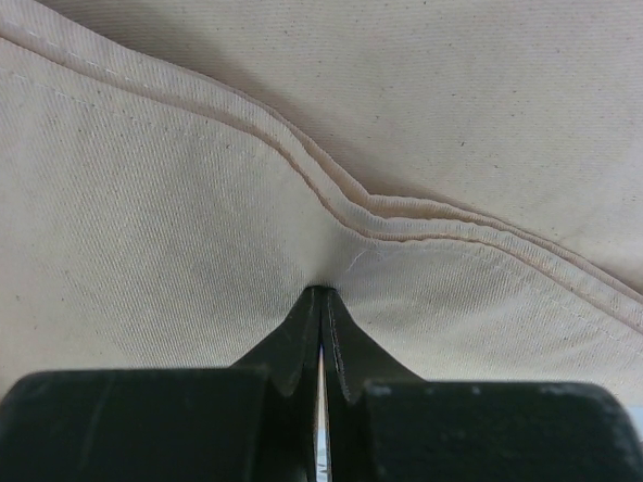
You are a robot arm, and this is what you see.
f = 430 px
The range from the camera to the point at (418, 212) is 11.6cm.
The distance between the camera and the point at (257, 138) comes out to 10.1cm.
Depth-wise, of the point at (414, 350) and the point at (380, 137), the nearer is the point at (380, 137).
